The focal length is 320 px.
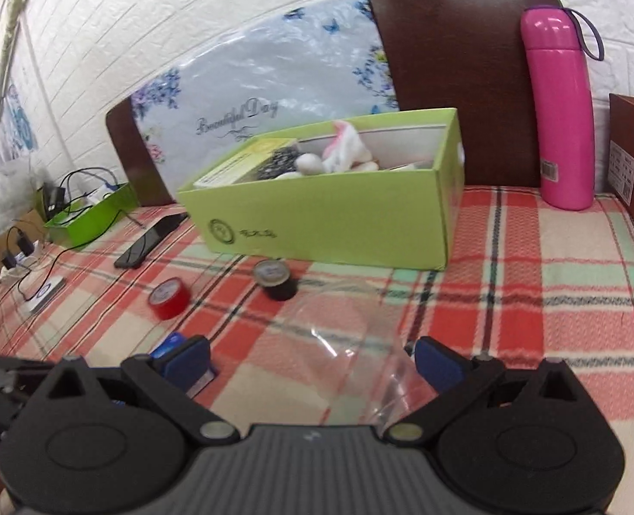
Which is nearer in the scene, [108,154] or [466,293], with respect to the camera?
[466,293]

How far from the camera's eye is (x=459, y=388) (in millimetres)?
71

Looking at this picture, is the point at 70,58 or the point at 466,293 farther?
the point at 70,58

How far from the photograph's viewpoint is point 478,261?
9.29 inches

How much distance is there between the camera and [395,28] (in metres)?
0.275

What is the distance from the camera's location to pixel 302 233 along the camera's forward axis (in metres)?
0.284

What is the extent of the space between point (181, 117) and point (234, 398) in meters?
0.466

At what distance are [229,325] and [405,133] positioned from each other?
27.0cm

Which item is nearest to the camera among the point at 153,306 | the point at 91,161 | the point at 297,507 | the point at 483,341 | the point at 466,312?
the point at 297,507

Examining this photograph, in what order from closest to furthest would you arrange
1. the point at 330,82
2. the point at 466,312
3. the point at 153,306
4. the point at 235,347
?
the point at 466,312
the point at 235,347
the point at 153,306
the point at 330,82

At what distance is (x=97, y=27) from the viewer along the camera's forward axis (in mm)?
437

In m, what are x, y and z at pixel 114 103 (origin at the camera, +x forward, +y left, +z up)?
(0.559, 0.455, 0.349)

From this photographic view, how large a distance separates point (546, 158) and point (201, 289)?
1.234ft

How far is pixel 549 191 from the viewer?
0.838 feet

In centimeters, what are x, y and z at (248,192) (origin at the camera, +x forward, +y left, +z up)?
(28.0, 6.1, 5.8)

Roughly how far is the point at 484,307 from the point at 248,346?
17.8cm

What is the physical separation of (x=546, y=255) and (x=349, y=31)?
30.4 centimetres

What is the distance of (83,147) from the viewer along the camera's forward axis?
0.720 m

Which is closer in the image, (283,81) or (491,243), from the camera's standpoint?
(491,243)

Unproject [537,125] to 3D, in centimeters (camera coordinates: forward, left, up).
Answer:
(24.3, -21.9, 13.1)

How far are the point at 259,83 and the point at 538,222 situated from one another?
37.2 cm

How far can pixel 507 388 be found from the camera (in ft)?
0.241

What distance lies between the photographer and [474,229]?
26.7 cm
